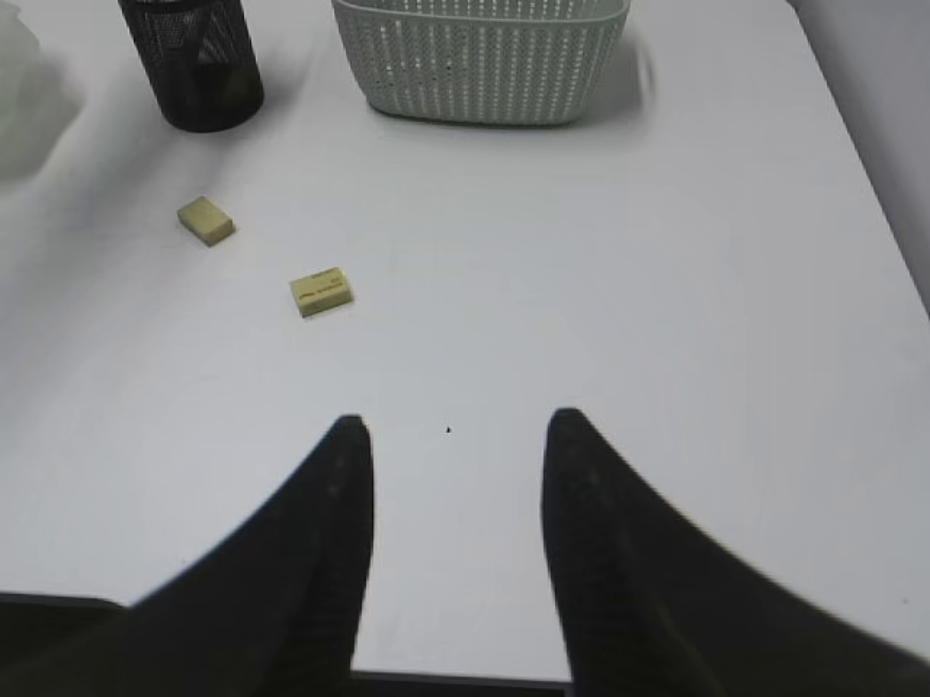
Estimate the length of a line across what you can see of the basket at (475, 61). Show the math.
Actual span ≈ 17.5 cm
Edge pixels: (349, 62), (605, 62)
Span in pixels = 605 - 349 = 256 px
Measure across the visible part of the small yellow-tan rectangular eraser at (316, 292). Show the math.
Actual span ≈ 3.2 cm
Edge pixels: (295, 300), (347, 282)
Span in pixels = √((347 - 295)² + (300 - 282)²) = 55 px
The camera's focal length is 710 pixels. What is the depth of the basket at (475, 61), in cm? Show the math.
Depth = focal length · actual span / span in pixels = 710 · 17.5 / 256 = 48.5 cm
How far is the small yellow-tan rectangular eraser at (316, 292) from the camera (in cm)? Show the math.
Depth = focal length · actual span / span in pixels = 710 · 3.2 / 55 = 41.3 cm
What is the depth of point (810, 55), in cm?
57.6
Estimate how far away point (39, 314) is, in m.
0.420
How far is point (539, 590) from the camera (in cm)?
32.5
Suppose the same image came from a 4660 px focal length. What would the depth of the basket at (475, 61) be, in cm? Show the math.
Depth = focal length · actual span / span in pixels = 4660 · 17.5 / 256 = 318.6 cm
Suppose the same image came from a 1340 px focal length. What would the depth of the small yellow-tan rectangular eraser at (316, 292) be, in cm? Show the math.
Depth = focal length · actual span / span in pixels = 1340 · 3.2 / 55 = 78.0 cm
